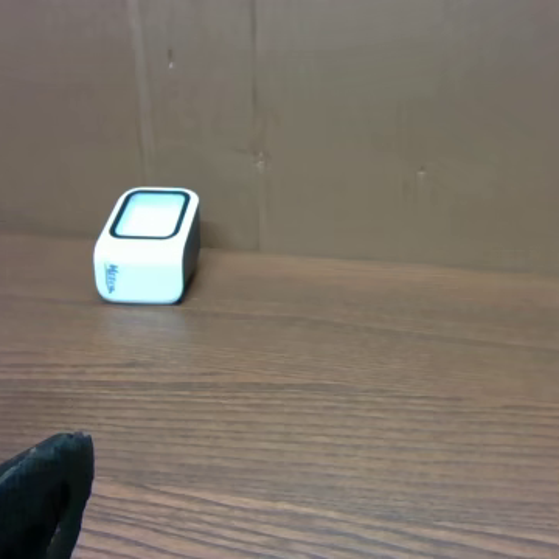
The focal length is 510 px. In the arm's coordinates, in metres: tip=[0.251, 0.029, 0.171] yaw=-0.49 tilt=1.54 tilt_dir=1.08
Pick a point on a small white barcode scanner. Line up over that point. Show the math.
Small white barcode scanner: at (145, 255)
Going straight down, the gripper lands: below the picture
Gap right in the picture ~ -0.180 m
Gap up in the picture ~ 0.380 m
Picture right, in the arm's axes = (cos(yaw), sin(yaw)) = (cos(-0.49), sin(-0.49)) = (0.882, -0.471)
Picture up, in the arm's axes = (-sin(yaw), cos(yaw)) = (0.471, 0.882)
Move = gap right * picture right + gap up * picture up = -0.180 * (0.882, -0.471) + 0.380 * (0.471, 0.882) = (0.020, 0.420) m
New position = tip + move = (0.251, 0.029) + (0.020, 0.420) = (0.271, 0.449) m
Length of the move = sqrt(0.020**2 + 0.420**2) = 0.420 m
Lined up already (within 0.02 m)? 0.420 >= 0.02, so no
